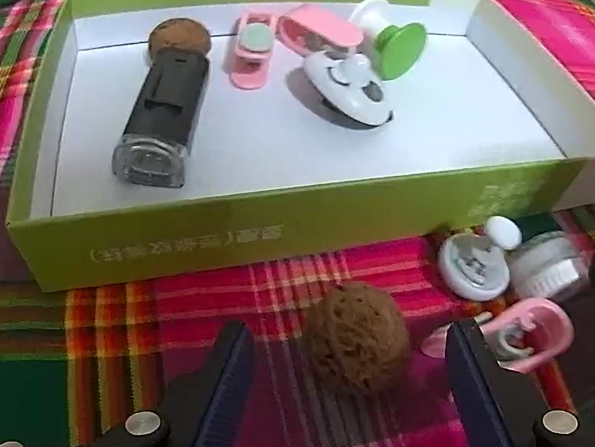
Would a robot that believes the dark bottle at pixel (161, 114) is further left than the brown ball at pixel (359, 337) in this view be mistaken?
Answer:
no
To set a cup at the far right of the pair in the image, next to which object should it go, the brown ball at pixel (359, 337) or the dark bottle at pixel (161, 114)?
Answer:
the brown ball
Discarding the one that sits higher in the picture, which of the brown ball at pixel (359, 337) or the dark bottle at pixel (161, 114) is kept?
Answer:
the brown ball
